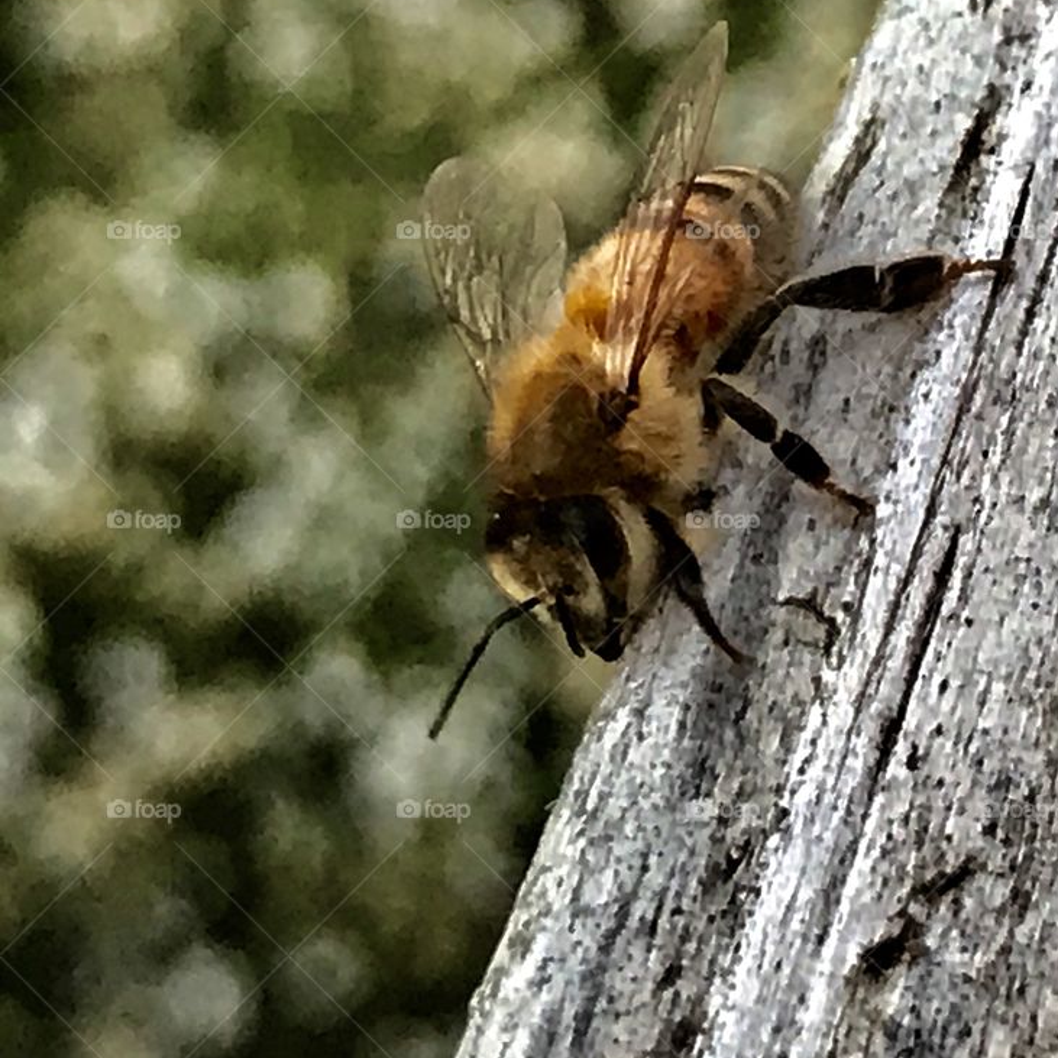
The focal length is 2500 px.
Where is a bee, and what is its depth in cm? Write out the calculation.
Location: (631, 369)
Edges: (434, 734), (724, 28)
Size in the image = sqrt((724 - 434)^2 + (734 - 28)^2) = 763 px
Real size: about 1.6 cm
Distance = focal length * real size / size in the image = 2500 * 1.6 / 763 = 5.2 cm
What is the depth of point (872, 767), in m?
0.04
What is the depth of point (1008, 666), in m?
0.04
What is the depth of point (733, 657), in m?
0.04
